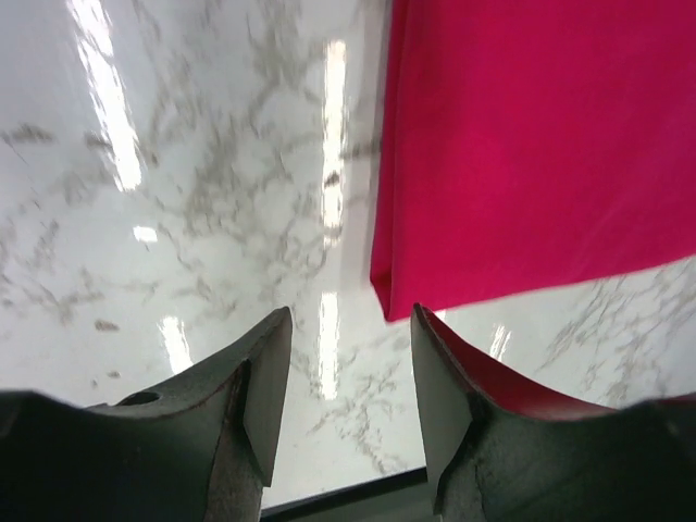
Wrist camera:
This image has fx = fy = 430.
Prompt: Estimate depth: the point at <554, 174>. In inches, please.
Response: I'd say 8.5in.

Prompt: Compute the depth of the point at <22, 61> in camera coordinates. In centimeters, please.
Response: Maybe 13.4cm.

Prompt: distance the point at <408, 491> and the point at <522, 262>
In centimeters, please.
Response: Estimated: 27.1cm.

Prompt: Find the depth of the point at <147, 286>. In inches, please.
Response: Close to 7.6in.

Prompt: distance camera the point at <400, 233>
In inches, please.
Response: Its depth is about 7.8in.

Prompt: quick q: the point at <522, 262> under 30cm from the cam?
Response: Yes

